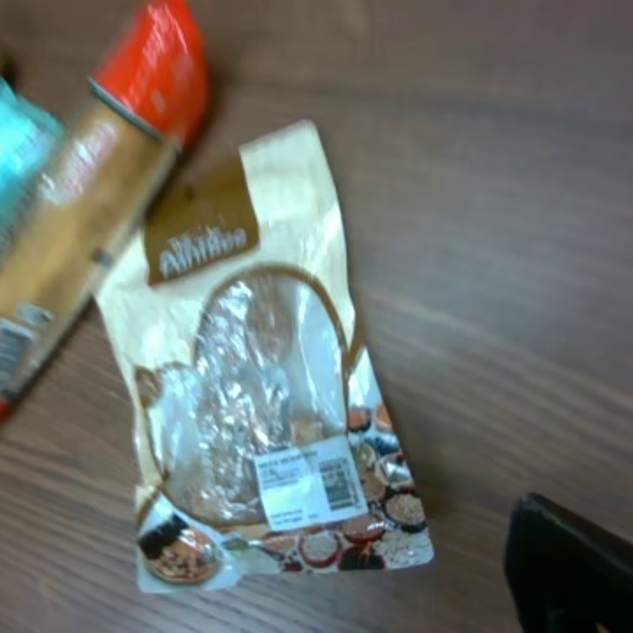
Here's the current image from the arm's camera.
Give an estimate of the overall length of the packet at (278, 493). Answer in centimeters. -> 21.8 centimeters
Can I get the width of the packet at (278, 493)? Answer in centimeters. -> 13.1 centimeters
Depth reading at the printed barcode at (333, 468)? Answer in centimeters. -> 28.2 centimeters
